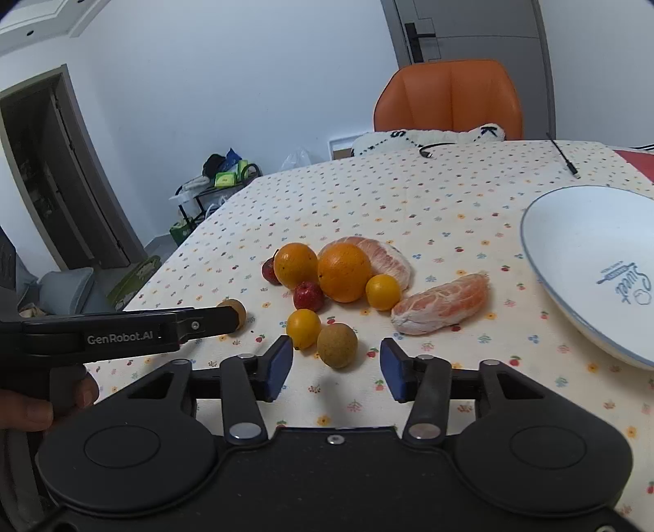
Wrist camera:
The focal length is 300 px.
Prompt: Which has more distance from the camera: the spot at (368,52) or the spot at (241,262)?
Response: The spot at (368,52).

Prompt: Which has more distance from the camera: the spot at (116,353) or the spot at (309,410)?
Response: The spot at (309,410).

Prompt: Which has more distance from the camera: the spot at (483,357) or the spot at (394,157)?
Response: The spot at (394,157).

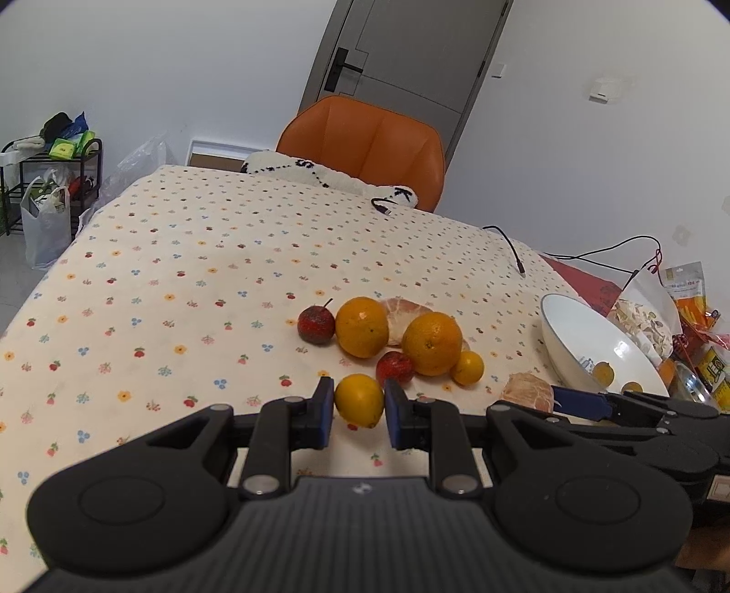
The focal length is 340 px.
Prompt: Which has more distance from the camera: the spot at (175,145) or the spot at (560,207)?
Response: The spot at (175,145).

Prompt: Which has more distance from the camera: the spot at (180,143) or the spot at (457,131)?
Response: The spot at (457,131).

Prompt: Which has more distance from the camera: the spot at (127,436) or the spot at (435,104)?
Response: The spot at (435,104).

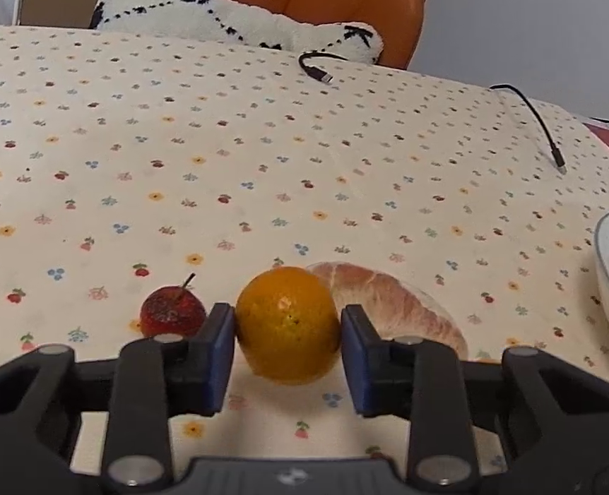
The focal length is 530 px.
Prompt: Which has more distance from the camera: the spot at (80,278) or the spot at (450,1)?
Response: The spot at (450,1).

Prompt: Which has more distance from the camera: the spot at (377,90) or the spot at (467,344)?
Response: The spot at (377,90).

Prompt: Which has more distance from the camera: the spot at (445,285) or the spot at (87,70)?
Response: The spot at (87,70).

